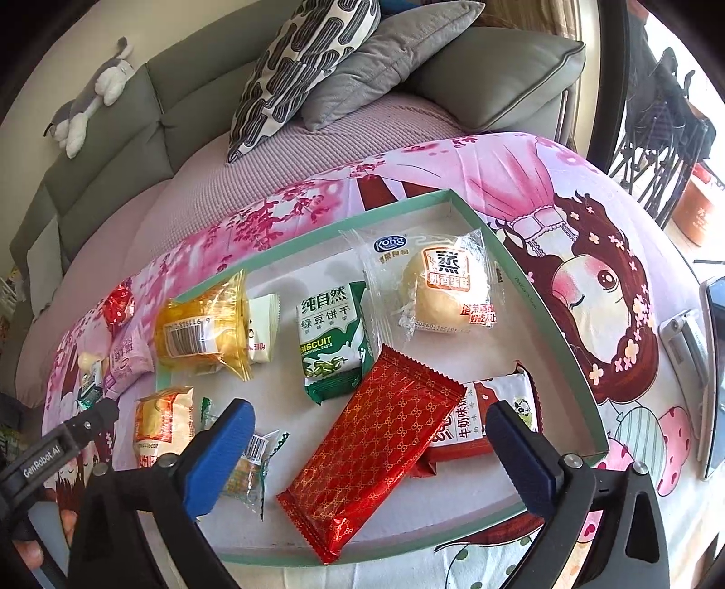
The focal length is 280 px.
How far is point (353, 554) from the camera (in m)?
0.12
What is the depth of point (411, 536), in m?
0.12
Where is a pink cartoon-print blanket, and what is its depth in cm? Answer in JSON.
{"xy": [605, 271], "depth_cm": 16.9}
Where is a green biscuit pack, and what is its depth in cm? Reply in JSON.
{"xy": [333, 340], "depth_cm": 16.7}
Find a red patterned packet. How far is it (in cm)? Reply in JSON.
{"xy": [401, 403], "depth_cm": 13.3}
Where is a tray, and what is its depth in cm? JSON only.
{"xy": [471, 494], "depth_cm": 12.9}
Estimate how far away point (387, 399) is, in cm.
13.9
